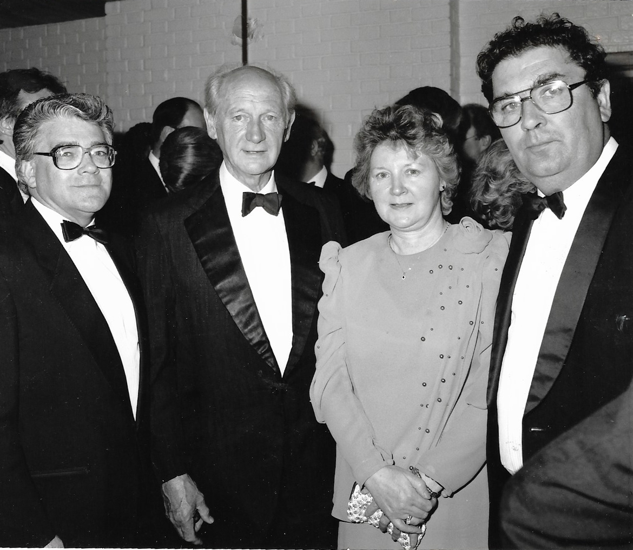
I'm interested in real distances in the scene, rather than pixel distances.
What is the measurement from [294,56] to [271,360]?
3663 mm

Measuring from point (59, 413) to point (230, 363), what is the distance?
1.92 feet

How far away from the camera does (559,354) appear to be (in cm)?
151

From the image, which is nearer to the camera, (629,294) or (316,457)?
(629,294)

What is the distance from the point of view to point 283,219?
223cm

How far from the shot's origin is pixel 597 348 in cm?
145

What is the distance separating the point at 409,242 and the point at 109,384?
42.1 inches

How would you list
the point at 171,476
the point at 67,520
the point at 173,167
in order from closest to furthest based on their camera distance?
the point at 67,520 < the point at 171,476 < the point at 173,167

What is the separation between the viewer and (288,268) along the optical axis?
2.17 m

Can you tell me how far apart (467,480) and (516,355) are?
455mm

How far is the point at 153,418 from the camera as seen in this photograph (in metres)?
2.09

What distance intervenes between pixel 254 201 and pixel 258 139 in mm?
224

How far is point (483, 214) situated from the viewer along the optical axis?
6.74 feet

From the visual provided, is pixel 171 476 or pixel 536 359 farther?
pixel 171 476

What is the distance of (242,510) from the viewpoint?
212cm

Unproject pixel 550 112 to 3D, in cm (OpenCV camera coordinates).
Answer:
(66, -46, 163)

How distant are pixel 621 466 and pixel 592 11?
4556mm

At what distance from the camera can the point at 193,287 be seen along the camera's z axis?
2.09 metres

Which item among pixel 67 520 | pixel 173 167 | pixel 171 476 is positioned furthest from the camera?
pixel 173 167

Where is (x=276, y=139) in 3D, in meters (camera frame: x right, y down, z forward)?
(-0.15, -0.51, 2.19)

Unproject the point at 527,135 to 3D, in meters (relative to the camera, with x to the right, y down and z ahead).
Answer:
(0.60, -0.40, 1.66)

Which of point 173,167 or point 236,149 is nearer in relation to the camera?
point 236,149

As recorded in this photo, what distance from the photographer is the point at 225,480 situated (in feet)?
7.03
